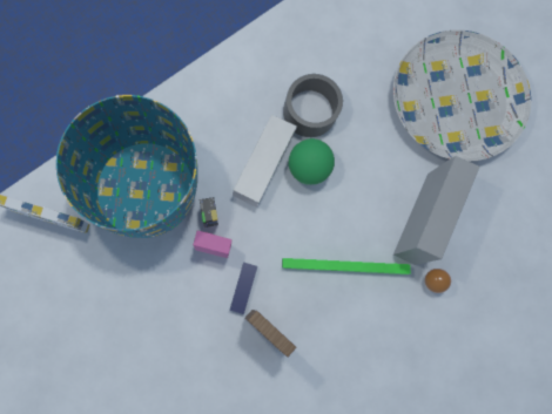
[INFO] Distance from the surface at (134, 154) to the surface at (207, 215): 175 mm
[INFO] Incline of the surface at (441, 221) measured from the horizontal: 0°
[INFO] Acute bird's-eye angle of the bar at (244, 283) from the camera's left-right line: 74°
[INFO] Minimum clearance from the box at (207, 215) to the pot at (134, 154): 7 mm
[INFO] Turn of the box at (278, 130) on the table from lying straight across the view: 65°
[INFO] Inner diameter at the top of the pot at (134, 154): 183 mm
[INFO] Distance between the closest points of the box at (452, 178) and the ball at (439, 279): 19 mm
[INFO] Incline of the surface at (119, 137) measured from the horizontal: 83°
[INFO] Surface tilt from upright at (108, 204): 89°
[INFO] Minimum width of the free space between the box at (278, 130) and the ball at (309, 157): 10 mm
